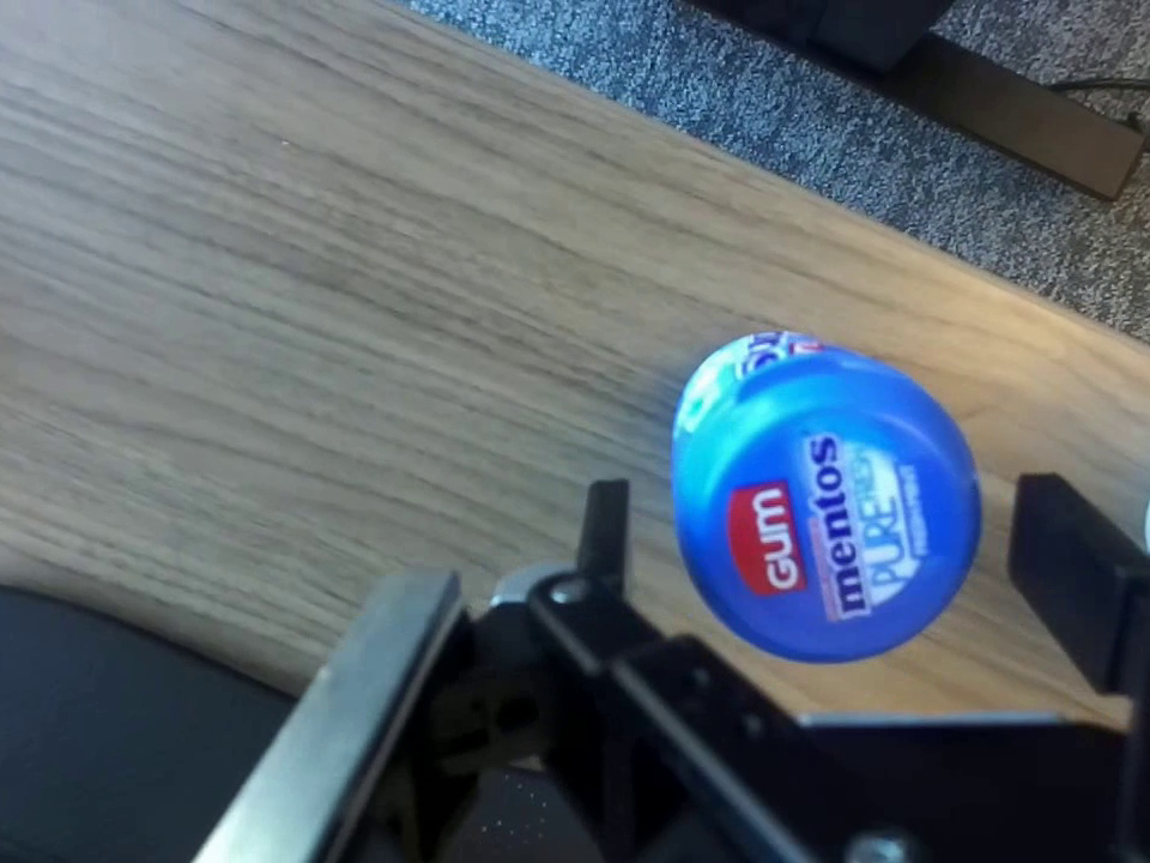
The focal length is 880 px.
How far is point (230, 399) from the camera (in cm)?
25.4
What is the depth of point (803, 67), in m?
0.934
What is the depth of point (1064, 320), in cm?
24.3
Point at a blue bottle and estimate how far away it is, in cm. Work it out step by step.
Location: (824, 471)
Edges: (825, 344), (825, 662)
Apparent size = 662 - 344 = 318 px
Real size ≈ 5.3 cm
Distance = focal length * real size / apparent size = 880 * 5.3 / 318 = 14.7 cm
